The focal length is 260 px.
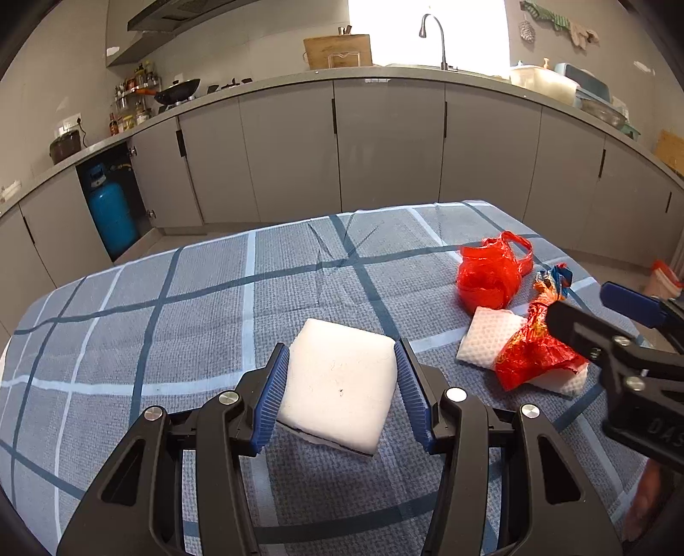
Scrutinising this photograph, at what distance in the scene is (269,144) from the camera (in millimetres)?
1013

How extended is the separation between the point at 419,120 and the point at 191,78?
165.3 centimetres

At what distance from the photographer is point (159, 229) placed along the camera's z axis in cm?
147.2

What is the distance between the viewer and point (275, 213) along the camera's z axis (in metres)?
1.234

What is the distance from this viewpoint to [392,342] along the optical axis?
12.4 cm

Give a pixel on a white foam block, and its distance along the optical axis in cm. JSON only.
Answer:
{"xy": [342, 385], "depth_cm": 11.0}

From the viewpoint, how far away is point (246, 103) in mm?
898

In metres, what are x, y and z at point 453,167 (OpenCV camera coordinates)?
(0.462, -0.457, 0.923)

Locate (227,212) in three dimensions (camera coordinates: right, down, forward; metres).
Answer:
(-0.593, -0.360, 1.284)

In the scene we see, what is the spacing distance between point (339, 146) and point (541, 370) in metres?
1.055

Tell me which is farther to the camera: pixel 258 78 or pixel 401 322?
pixel 258 78

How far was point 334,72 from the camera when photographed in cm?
76.9

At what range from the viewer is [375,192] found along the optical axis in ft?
3.518

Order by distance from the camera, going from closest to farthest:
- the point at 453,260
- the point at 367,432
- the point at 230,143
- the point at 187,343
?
the point at 367,432 → the point at 187,343 → the point at 453,260 → the point at 230,143

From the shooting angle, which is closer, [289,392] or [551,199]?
[289,392]

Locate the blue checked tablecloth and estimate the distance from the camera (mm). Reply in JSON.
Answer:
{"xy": [192, 308], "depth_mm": 219}

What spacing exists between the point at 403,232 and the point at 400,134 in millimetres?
800

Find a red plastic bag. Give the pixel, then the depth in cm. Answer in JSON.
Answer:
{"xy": [489, 274], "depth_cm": 17.3}

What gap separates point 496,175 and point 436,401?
3.706ft

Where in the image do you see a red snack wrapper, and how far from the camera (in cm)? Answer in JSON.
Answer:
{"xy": [529, 355], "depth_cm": 11.8}

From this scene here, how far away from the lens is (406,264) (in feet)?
0.826

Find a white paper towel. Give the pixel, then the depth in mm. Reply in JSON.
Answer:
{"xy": [487, 338], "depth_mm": 154}
